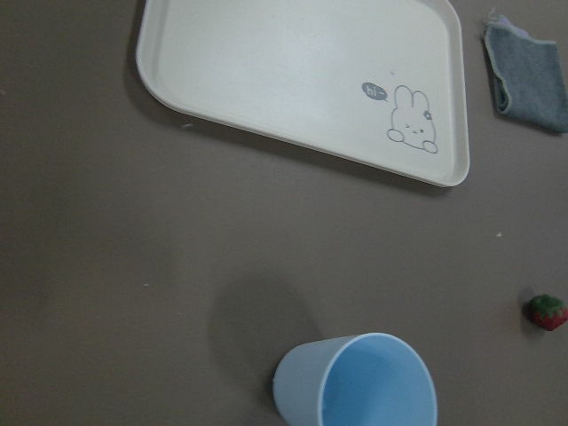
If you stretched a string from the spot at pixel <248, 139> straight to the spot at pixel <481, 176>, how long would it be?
about 0.251 m
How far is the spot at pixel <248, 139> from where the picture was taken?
about 0.314 m
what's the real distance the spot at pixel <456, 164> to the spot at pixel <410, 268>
about 0.121 m
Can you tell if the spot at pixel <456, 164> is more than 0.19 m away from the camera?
yes
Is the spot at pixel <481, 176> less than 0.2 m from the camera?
no
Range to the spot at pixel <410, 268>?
about 0.354 m
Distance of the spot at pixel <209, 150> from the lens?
about 0.298 m
